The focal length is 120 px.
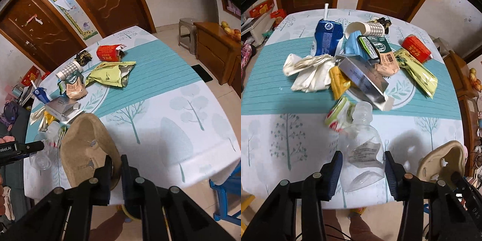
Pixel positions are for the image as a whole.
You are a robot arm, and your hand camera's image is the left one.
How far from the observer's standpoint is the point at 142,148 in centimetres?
19.3

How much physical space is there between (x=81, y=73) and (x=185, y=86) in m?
0.340

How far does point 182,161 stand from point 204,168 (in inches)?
1.66

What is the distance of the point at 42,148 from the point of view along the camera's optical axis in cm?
17.6

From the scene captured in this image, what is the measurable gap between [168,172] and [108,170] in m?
0.117

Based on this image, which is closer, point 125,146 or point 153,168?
point 153,168

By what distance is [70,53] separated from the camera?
1.734 meters

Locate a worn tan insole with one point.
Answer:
(87, 145)

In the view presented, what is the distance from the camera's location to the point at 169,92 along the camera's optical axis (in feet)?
0.715

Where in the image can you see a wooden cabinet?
[218,51]

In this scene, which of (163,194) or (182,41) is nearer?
(163,194)

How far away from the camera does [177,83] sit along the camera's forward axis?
21.8 centimetres

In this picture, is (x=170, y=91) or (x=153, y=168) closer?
(x=153, y=168)

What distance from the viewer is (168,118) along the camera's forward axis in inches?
7.75

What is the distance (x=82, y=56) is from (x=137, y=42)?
210 mm

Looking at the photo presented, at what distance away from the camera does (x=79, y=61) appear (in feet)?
1.223

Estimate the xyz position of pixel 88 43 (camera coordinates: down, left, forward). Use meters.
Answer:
(-1.282, 0.502, 1.526)

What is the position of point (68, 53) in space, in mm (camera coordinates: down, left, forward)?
(-1274, 947, 1717)

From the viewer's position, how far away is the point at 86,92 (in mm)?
306

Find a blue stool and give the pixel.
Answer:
(239,192)
